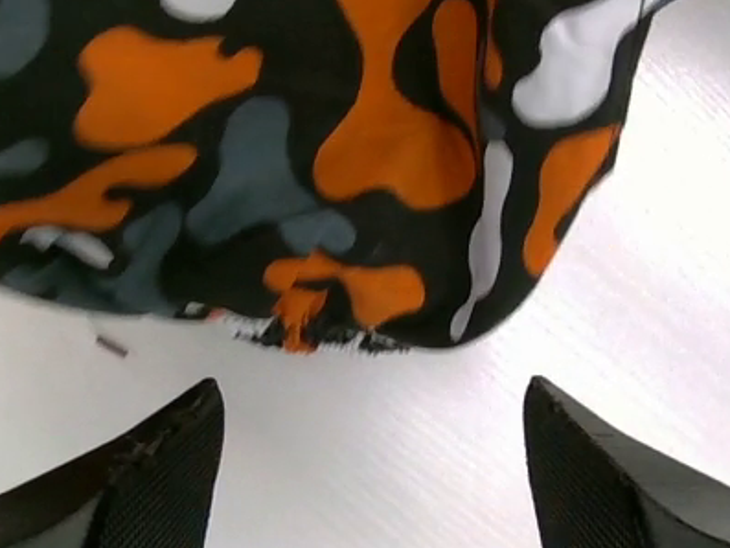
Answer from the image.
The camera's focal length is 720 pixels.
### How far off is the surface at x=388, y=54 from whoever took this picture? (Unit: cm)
Its depth is about 18.3 centimetres.

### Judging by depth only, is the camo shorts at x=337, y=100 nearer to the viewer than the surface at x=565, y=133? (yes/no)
no

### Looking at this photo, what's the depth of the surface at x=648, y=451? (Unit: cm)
I'd say 10.0 centimetres.

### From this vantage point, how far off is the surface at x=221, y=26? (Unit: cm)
16.0 centimetres from the camera.

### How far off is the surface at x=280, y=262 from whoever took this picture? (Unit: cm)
Approximately 19.5 centimetres.

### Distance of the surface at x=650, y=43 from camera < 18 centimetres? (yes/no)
no

